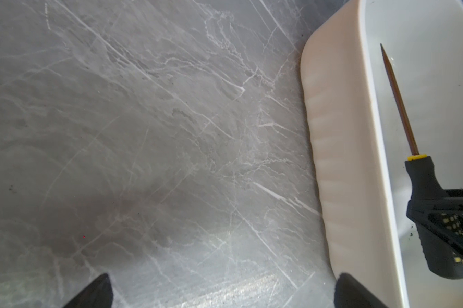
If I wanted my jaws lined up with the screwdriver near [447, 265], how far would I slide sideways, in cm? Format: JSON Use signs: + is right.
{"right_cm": 17.4}
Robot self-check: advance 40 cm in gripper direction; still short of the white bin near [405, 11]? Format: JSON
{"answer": false}
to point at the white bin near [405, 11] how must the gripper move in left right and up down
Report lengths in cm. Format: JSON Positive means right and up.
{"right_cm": 15.7, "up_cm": 10.4}
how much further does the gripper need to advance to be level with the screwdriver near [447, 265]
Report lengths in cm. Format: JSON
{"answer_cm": 6.2}
